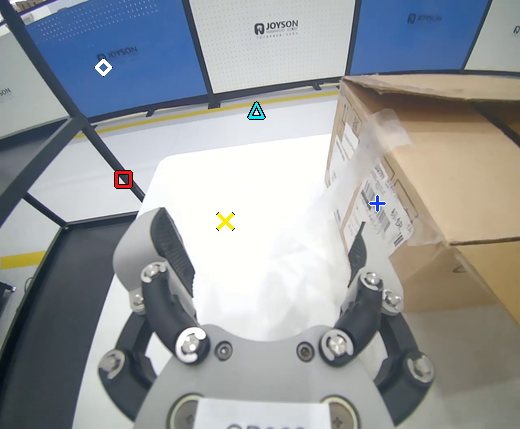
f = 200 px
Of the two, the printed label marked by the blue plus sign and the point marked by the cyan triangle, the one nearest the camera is the printed label marked by the blue plus sign.
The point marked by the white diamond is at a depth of 1747 millimetres.
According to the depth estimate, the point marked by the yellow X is 323 millimetres from the camera.
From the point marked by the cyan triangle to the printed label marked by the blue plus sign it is 2190 millimetres.
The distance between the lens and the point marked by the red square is 554 millimetres.
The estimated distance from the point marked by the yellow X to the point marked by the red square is 434 millimetres.
